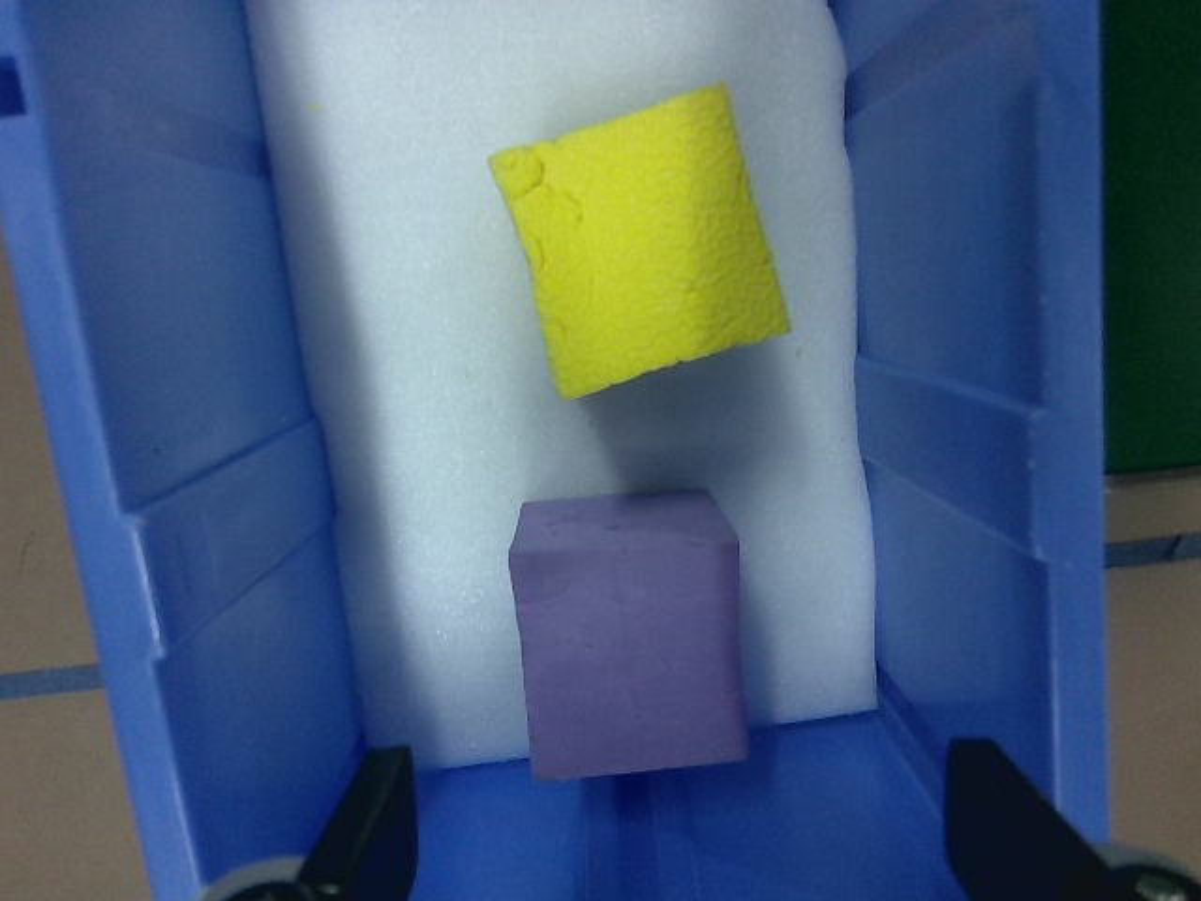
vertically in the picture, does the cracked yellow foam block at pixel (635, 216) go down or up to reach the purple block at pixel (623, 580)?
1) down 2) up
1) down
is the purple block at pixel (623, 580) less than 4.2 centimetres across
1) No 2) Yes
1) No
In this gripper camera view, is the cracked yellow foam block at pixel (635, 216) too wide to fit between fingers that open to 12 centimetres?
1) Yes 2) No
2) No
